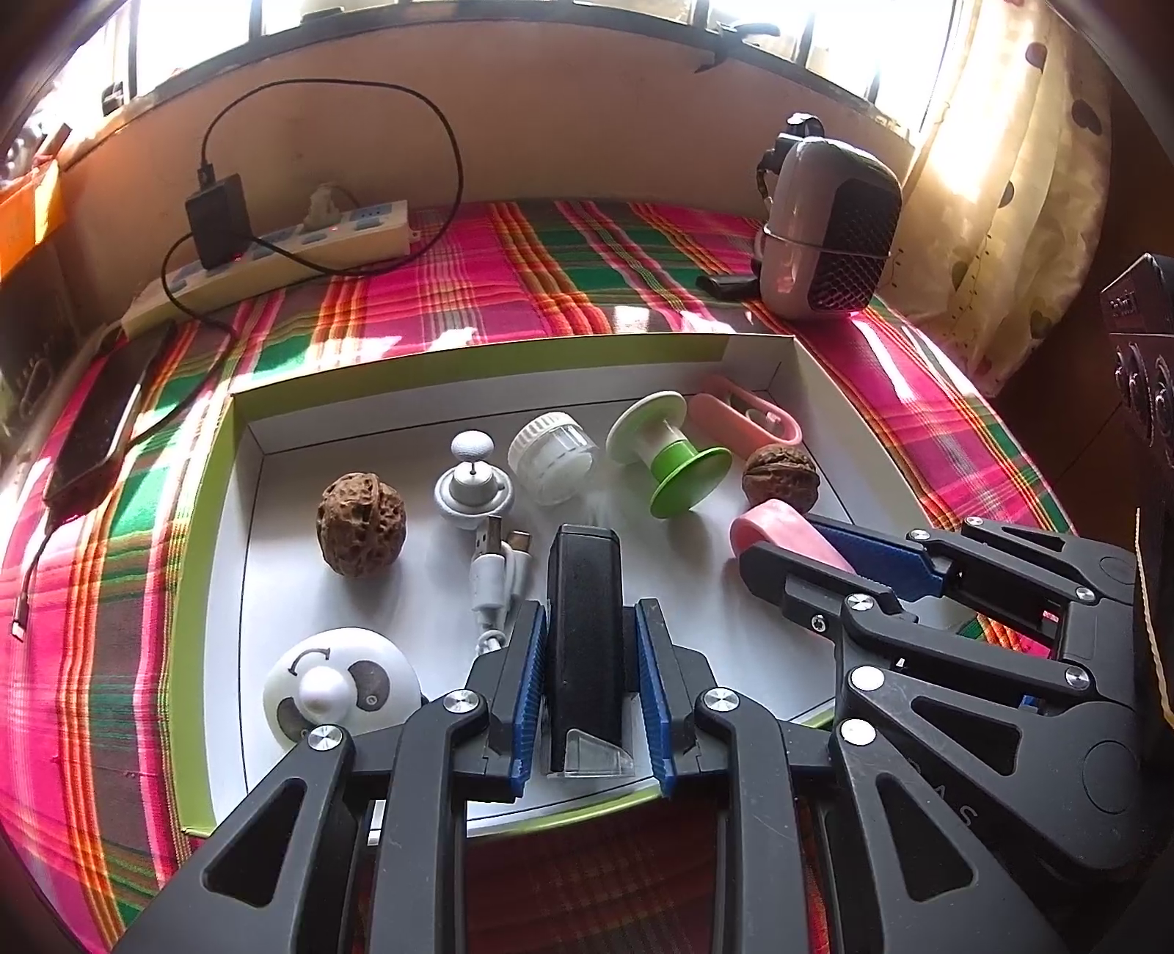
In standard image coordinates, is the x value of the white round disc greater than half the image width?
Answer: no
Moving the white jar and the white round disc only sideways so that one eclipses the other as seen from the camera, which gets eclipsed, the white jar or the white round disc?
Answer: the white jar
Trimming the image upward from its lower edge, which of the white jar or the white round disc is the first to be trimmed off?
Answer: the white round disc
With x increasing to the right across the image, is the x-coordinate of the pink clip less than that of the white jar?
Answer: no
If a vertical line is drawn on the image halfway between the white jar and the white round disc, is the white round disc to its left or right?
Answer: left
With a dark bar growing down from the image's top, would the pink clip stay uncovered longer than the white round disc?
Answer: no
